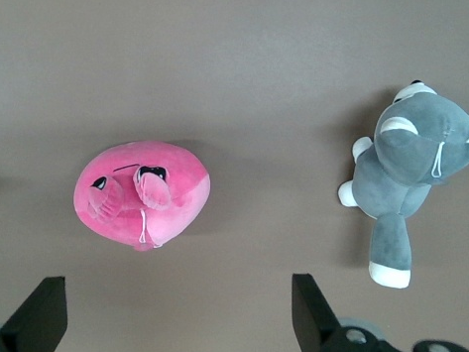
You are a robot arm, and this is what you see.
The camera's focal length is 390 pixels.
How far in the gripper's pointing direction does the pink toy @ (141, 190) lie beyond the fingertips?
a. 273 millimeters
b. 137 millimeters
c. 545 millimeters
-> a
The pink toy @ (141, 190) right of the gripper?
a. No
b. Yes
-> a
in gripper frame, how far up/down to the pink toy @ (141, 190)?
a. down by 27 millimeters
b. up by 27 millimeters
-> a
